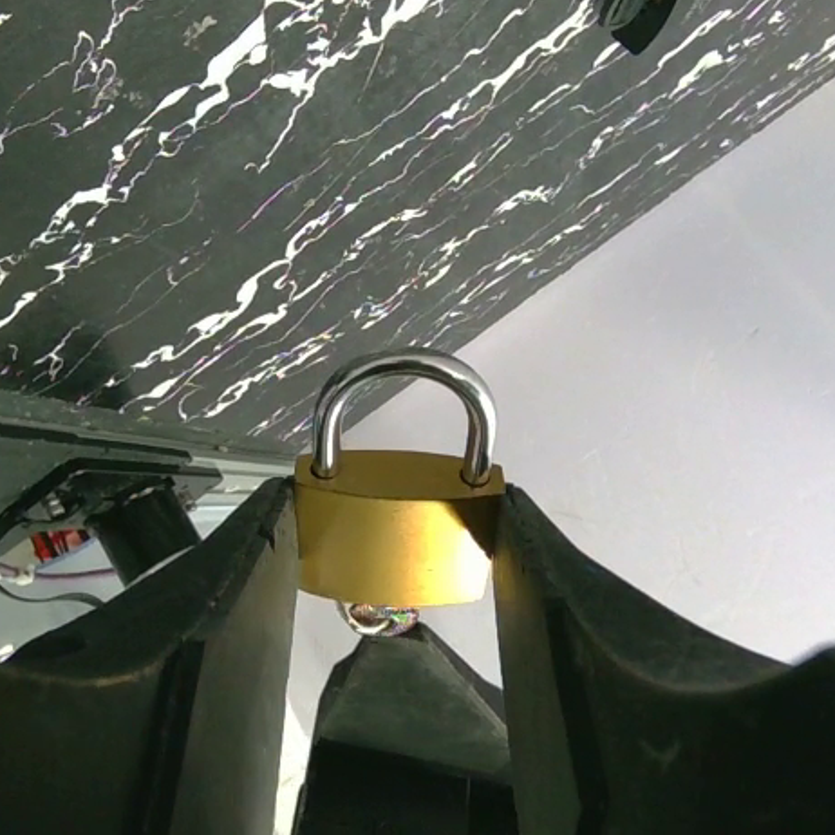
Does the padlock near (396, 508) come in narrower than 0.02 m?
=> no
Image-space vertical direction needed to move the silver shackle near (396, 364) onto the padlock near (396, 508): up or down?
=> down
